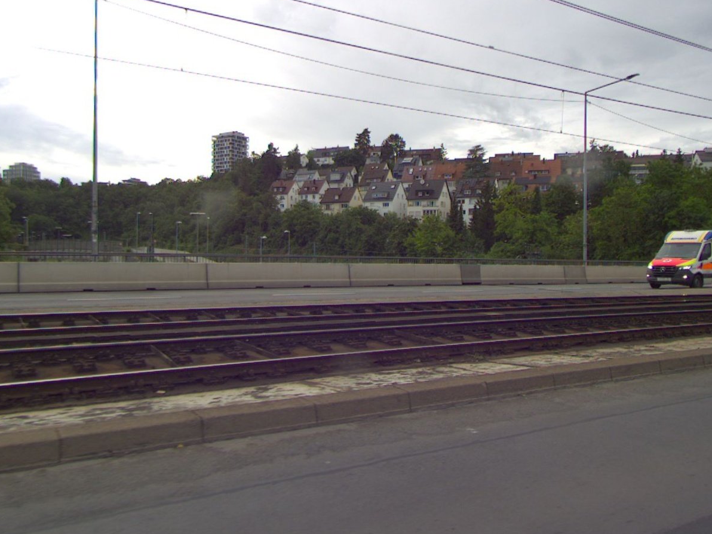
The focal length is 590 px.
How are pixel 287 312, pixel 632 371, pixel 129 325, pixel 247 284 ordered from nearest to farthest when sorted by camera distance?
pixel 632 371 → pixel 129 325 → pixel 287 312 → pixel 247 284

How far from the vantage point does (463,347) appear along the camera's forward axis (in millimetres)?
8939

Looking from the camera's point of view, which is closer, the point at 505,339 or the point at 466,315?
the point at 505,339

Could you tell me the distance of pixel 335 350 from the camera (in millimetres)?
8490

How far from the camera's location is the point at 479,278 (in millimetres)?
27913

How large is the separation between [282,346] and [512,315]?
6645 mm

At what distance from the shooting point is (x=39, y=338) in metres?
7.82

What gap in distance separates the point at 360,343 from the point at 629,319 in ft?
23.5

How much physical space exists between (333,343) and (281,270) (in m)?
13.5

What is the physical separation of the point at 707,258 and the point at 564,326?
2017cm

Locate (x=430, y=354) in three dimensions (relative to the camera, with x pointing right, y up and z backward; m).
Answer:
(1.04, -1.19, -8.54)

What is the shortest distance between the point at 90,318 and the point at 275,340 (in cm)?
393

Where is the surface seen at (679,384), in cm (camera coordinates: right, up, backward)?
(361, -127, -700)

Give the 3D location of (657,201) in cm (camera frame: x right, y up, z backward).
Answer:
(3454, 732, -7081)

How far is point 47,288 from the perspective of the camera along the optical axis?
17562mm

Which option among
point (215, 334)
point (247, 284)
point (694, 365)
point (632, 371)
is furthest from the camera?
point (247, 284)

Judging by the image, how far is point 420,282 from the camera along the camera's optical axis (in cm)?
2531

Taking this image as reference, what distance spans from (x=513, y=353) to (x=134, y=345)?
5397 mm

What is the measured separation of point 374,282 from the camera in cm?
2460

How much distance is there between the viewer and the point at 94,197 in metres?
20.9

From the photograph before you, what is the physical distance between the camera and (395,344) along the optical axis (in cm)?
923

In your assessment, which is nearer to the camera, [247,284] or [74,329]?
[74,329]

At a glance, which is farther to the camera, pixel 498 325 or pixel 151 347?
pixel 498 325
